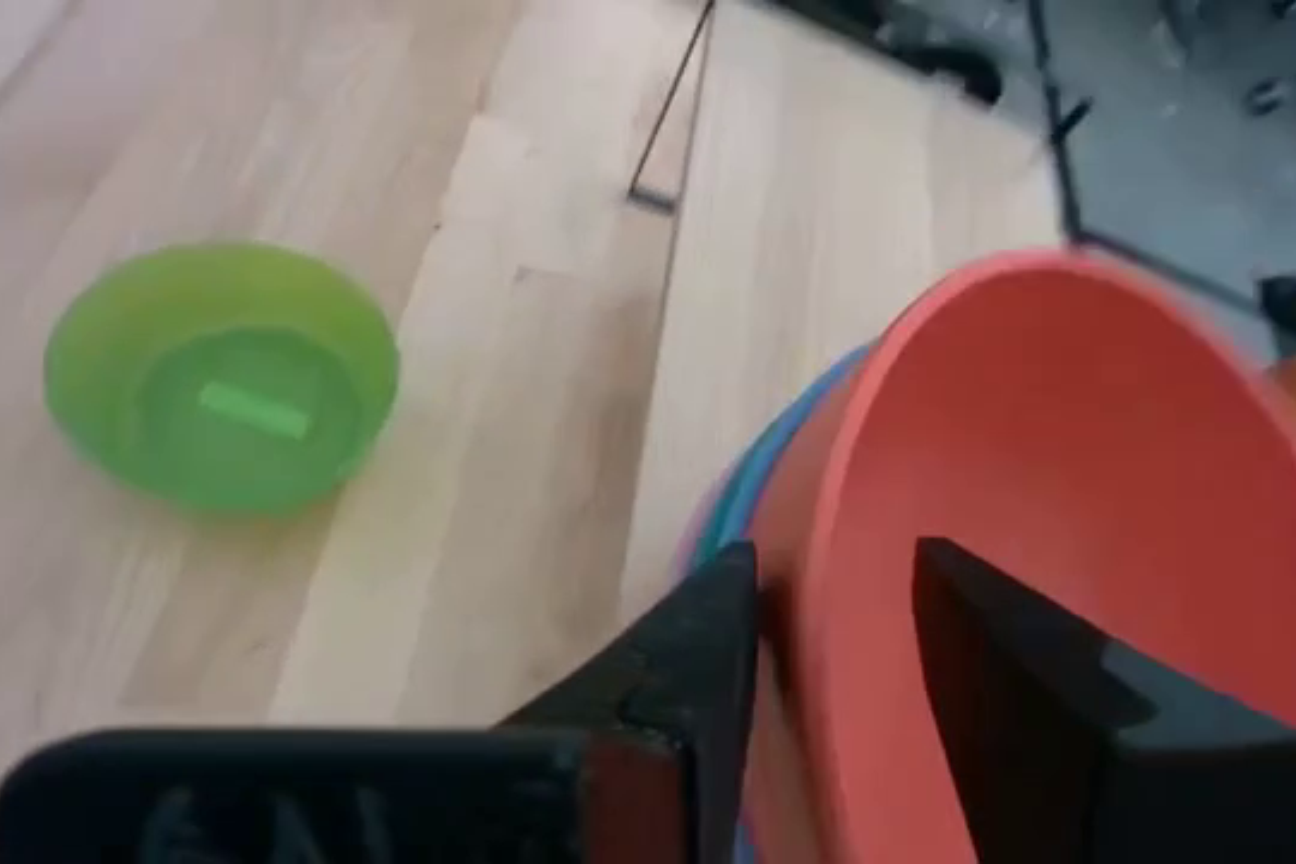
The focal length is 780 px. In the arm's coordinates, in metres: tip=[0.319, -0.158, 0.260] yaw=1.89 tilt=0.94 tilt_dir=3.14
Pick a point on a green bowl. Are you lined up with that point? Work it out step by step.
Green bowl: pixel (222, 349)
Spot straight below the gripper: (520, 776)
Error right in the picture ≈ -0.157 m
Error up in the picture ≈ 0.168 m
Picture right, in the arm's axes = (cos(yaw), sin(yaw)) = (cos(1.89), sin(1.89)) = (-0.314, 0.949)
Picture up, in the arm's axes = (-sin(yaw), cos(yaw)) = (-0.949, -0.314)
Move = error right · picture right + error up · picture up = -0.157 · (-0.314, 0.949) + 0.168 · (-0.949, -0.314) = (-0.110, -0.202) m
New position = tip + move = (0.319, -0.158) + (-0.110, -0.202) = (0.209, -0.360) m
Length of the move = √((-0.110)² + (-0.202)²) = 0.230 m
Lined up (within 0.02 m)? 0.230 ≥ 0.02, so no
